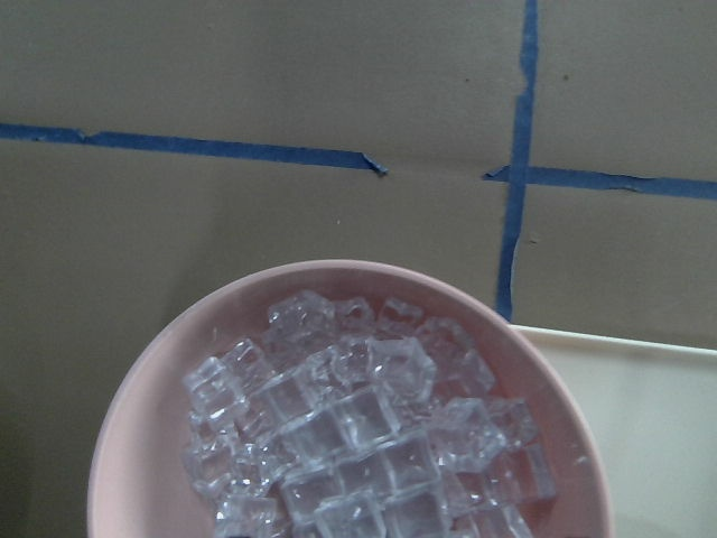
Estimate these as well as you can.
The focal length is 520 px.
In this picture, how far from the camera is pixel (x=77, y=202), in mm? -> Relative to the camera, pixel (x=77, y=202) sits at a depth of 328 millimeters.
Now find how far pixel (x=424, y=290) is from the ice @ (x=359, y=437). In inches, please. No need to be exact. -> Taking depth into account, the ice @ (x=359, y=437) and pixel (x=424, y=290) are 3 inches apart.
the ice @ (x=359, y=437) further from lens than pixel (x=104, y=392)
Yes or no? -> No
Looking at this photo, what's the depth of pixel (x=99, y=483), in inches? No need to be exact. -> Looking through the camera, pixel (x=99, y=483) is about 8 inches away.
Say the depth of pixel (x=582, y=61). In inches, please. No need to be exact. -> From where the picture was taken, pixel (x=582, y=61) is about 12 inches away.
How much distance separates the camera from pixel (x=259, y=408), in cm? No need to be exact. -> The camera is separated from pixel (x=259, y=408) by 25 centimeters.
